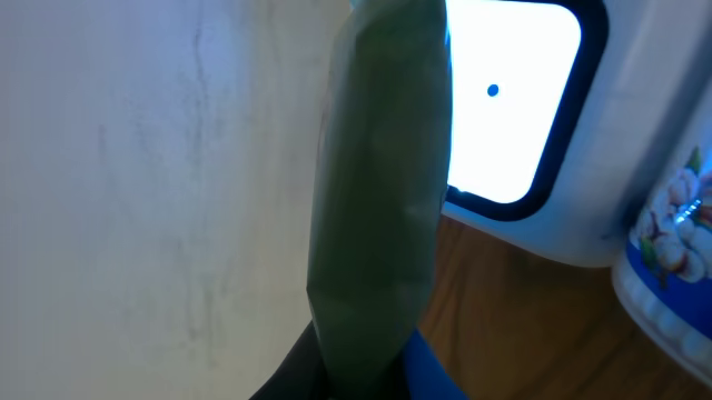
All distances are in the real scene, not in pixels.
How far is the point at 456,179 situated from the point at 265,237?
13.6 centimetres

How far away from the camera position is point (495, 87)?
0.387 ft

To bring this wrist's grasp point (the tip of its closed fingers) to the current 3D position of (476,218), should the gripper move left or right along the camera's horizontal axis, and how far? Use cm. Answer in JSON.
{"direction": "right", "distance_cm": 4.3}

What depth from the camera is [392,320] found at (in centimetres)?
6.9

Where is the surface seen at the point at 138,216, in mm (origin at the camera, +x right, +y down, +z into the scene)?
(-111, 8, 181)

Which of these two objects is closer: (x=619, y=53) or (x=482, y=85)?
(x=619, y=53)

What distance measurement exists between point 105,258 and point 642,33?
0.755ft

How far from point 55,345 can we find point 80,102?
130 mm

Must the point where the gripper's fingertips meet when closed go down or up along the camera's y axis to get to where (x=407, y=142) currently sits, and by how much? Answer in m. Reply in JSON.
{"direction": "up", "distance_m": 0.044}

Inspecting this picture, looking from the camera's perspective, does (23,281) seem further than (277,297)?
No

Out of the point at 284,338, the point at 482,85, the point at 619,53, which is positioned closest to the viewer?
the point at 619,53

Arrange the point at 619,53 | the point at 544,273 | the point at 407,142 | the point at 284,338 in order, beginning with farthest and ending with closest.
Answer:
the point at 284,338, the point at 544,273, the point at 619,53, the point at 407,142

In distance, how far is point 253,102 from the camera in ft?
0.616

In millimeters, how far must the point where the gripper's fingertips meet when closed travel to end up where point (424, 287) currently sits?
33

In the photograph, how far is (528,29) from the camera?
0.349 feet

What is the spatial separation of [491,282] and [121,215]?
0.203 metres

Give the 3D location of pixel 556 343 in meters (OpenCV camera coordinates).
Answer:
(0.101, 0.074, 0.183)

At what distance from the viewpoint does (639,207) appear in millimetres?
101

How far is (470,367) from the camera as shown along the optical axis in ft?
0.780

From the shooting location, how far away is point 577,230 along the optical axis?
0.110 meters

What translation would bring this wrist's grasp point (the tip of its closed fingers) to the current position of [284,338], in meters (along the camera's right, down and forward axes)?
(-0.056, 0.072, 0.181)

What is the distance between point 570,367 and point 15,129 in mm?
270

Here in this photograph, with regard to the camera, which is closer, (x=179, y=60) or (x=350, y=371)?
(x=350, y=371)

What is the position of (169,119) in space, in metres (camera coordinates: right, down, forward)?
(-0.090, -0.038, 0.170)

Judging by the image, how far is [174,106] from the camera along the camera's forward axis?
0.554 feet

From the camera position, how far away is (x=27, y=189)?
15.3cm

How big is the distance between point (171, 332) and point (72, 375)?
0.052 meters
